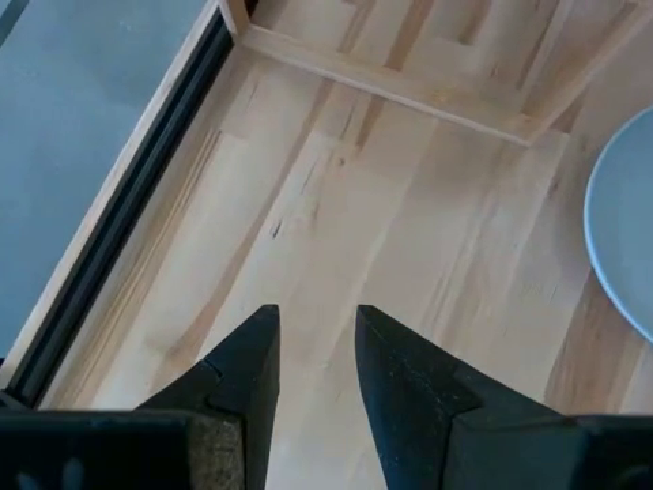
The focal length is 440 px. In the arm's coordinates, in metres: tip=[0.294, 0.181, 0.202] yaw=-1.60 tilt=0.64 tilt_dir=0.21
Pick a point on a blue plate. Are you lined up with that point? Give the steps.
Blue plate: at (650, 192)
Spot straight below the gripper: (352, 354)
Gap right in the picture ≈ 0.208 m
Gap up in the picture ≈ 0.105 m
Picture right, in the arm's axes = (cos(yaw), sin(yaw)) = (cos(-1.60), sin(-1.60)) = (-0.029, -1.000)
Picture up, in the arm's axes = (-sin(yaw), cos(yaw)) = (1.000, -0.029)
Move = gap right × picture right + gap up × picture up = 0.208 × (-0.029, -1.000) + 0.105 × (1.000, -0.029) = (0.099, -0.211) m
Goal = tip + move = (0.294, 0.181) + (0.099, -0.211) = (0.393, -0.030) m
Distance to move = √(0.099² + (-0.211)²) = 0.233 m
Lined up (within 0.02 m)? 0.233 ≥ 0.02, so no
